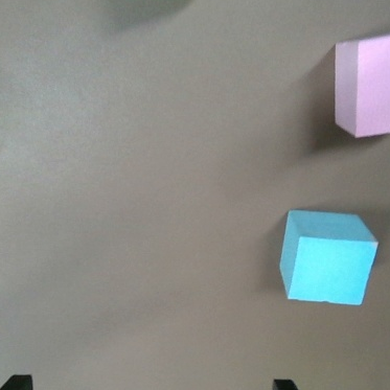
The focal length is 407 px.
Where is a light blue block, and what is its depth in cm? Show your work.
Location: (326, 258)
Edge pixels: (281, 253), (373, 261)
Size in the image = √((373 − 281)² + (261 − 253)²) = 92 px
Physical size ≈ 7.6 cm
Depth = focal length × physical size / size in the image = 407 × 7.6 / 92 = 33.6 cm
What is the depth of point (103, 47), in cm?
32.3
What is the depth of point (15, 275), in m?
0.430
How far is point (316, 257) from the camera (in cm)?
32.3
